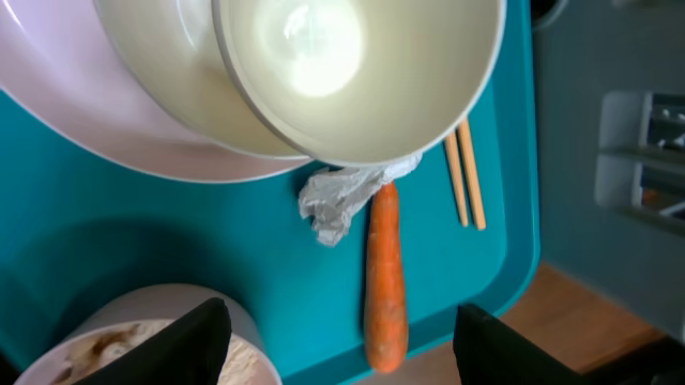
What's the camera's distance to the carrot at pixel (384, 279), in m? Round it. Its depth is about 0.20 m.
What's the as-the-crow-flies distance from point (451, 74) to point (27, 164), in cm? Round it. Roughly 19 cm in a straight line.
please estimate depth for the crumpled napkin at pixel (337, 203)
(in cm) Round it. The crumpled napkin at pixel (337, 203) sits about 15 cm away.
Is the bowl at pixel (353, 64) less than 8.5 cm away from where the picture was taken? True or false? False
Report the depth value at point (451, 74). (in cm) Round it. Around 11 cm.
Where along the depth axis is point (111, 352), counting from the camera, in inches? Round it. Roughly 7 in.
